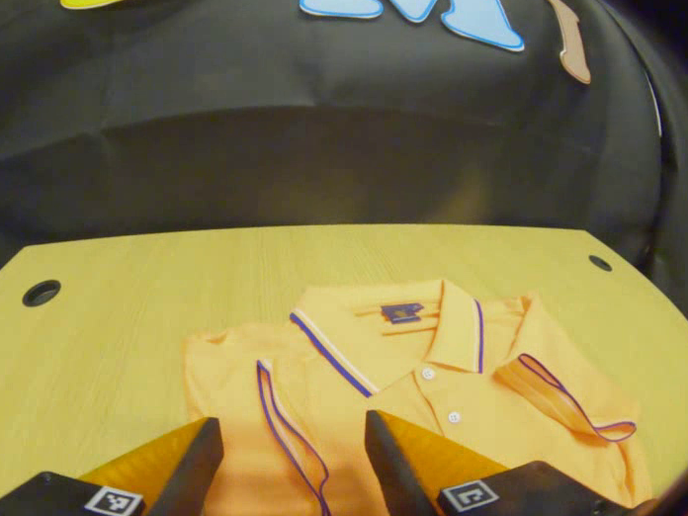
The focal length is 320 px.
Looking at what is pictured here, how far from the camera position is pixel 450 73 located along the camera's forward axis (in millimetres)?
439

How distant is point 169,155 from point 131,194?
0.10 metres

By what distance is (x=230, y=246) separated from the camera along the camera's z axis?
389 millimetres

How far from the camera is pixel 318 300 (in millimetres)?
282

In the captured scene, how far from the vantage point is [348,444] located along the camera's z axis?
0.547 ft

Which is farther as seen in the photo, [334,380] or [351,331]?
[351,331]

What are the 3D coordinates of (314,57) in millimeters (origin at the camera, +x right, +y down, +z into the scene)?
(-27, -346, 390)

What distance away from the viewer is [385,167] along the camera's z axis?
505 mm

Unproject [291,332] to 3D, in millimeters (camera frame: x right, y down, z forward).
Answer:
(-41, 68, 244)

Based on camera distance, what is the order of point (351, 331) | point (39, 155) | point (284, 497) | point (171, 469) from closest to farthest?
point (171, 469) → point (284, 497) → point (351, 331) → point (39, 155)

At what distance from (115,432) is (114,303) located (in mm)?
169

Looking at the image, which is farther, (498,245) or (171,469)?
(498,245)

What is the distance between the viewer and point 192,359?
0.650ft

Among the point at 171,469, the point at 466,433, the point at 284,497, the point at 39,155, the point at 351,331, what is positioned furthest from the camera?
the point at 39,155

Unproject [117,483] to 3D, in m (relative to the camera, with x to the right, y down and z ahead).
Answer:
(-0.067, 0.081, 0.054)

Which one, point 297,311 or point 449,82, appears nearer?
point 297,311

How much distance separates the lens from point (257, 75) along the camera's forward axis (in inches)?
15.16

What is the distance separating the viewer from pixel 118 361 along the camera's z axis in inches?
7.79

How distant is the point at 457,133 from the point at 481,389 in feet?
1.54

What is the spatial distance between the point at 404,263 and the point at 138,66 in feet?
1.68

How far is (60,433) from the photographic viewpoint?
4.74 inches

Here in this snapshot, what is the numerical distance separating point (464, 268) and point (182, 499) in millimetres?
398

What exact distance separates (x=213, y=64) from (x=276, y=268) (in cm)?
35.9
